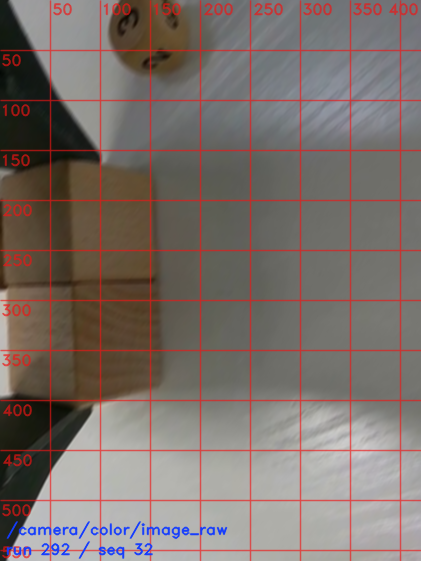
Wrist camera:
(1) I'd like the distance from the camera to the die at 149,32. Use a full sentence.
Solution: Measured from the camera, the die at 149,32 is 12.7 centimetres away.
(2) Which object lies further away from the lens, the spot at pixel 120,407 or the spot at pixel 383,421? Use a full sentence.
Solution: Out of the spot at pixel 120,407 and the spot at pixel 383,421, the one further from the camera is the spot at pixel 120,407.
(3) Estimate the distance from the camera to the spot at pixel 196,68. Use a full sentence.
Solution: From the viewpoint of this photo, the spot at pixel 196,68 is 13.5 centimetres away.
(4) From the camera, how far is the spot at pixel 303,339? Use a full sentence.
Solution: The range from the camera to the spot at pixel 303,339 is 11.9 centimetres.
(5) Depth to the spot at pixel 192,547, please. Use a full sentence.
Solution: From the viewpoint of this photo, the spot at pixel 192,547 is 14.0 centimetres away.
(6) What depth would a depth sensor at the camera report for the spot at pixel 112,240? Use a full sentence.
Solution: The spot at pixel 112,240 appears at a camera distance of 13.2 centimetres.
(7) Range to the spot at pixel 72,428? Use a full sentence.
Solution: The camera is separated from the spot at pixel 72,428 by 11.7 centimetres.
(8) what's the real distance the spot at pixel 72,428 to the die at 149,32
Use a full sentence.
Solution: The vector from the spot at pixel 72,428 to the die at 149,32 has a length of 9.6 centimetres.
